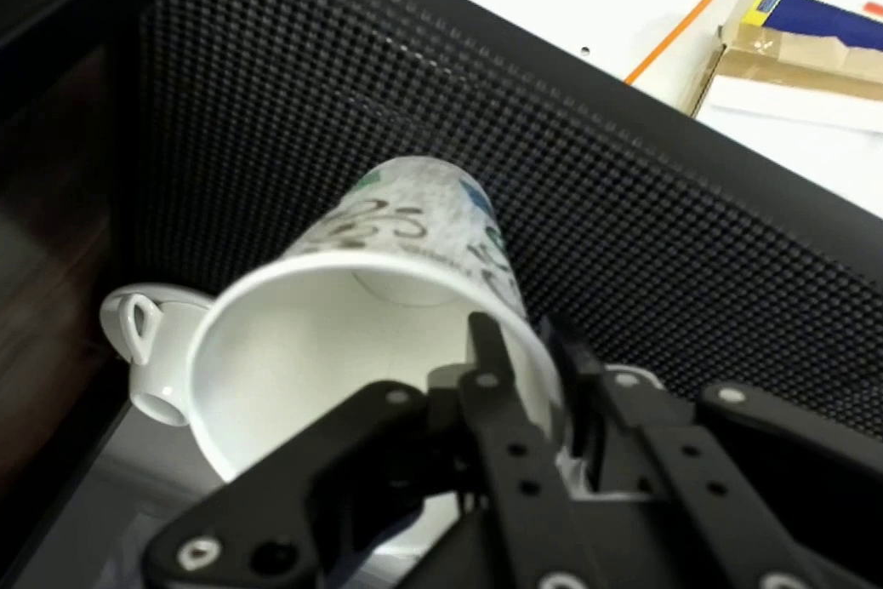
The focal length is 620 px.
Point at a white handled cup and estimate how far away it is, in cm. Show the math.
Pixel: (168, 349)
Opposite edges: (135, 406), (161, 284)
Apparent span = √((161 − 135)² + (406 − 284)²) = 125 px
True span ≈ 6.9 cm
Depth = focal length × true span ÷ apparent span = 620 × 6.9 ÷ 125 = 34.2 cm
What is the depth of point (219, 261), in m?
0.301
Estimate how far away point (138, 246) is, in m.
0.310
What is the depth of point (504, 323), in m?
0.143
